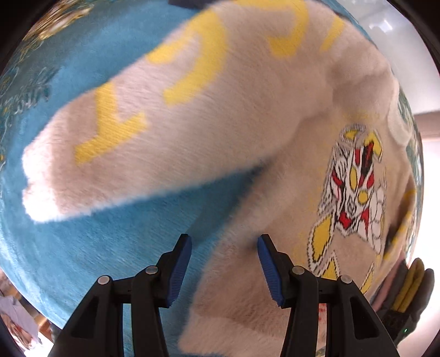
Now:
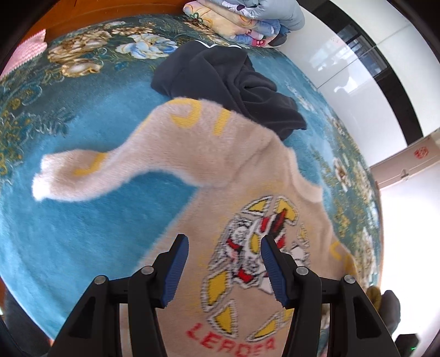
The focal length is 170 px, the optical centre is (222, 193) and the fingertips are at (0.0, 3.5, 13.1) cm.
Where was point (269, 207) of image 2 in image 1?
[359, 137]
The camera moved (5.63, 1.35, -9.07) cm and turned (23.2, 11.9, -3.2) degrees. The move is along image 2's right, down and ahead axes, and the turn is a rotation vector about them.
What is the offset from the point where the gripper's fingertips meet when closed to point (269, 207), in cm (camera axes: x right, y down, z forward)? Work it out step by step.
Match in image 1: (359, 137)
Lens distortion: too large to triangulate
Depth ≈ 28.6 cm
Right of the camera ≈ 8.1 cm
Down from the camera ≈ 2.4 cm
Offset = (right, down, depth) - fingertips = (8.1, 2.4, 28.6) - (0.0, 3.5, 13.1) = (8.1, -1.1, 15.5) cm
Is that point where the fingertips would close? no
